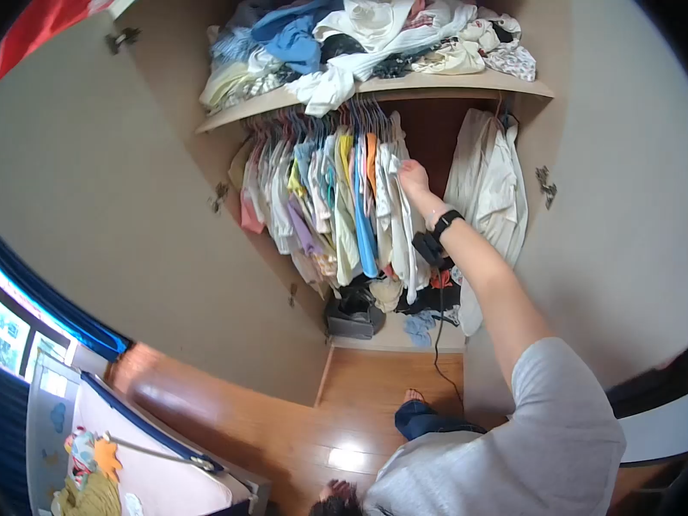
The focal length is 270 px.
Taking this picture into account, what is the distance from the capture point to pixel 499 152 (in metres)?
0.54

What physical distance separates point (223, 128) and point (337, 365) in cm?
132.6

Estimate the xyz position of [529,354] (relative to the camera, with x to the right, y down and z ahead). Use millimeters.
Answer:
(181, 90, 197)

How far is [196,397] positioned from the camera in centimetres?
155.8

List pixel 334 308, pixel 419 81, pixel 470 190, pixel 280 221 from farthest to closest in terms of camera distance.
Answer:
pixel 334 308 → pixel 470 190 → pixel 280 221 → pixel 419 81

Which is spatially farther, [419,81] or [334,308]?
[334,308]

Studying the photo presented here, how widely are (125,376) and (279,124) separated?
2.61m

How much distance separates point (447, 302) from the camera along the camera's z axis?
132.2 cm

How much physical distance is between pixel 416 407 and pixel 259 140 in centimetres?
129.1

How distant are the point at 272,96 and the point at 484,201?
594mm

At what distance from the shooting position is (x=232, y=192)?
653 millimetres

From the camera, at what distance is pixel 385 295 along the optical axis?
143.9 cm

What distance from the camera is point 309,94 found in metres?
0.40

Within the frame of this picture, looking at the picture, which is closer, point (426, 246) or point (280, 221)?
point (426, 246)

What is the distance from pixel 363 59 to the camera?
0.39 metres

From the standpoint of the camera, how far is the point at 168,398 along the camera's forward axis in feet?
5.06

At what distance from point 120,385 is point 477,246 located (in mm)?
2845

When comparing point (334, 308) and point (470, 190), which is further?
point (334, 308)

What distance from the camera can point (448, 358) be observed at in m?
1.27

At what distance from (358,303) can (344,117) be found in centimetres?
102.5

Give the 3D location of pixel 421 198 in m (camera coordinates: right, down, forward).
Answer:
(0.145, -0.111, 0.471)

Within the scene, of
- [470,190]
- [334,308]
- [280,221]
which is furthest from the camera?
[334,308]

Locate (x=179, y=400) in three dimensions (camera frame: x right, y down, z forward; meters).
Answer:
(-1.262, 1.090, 1.529)
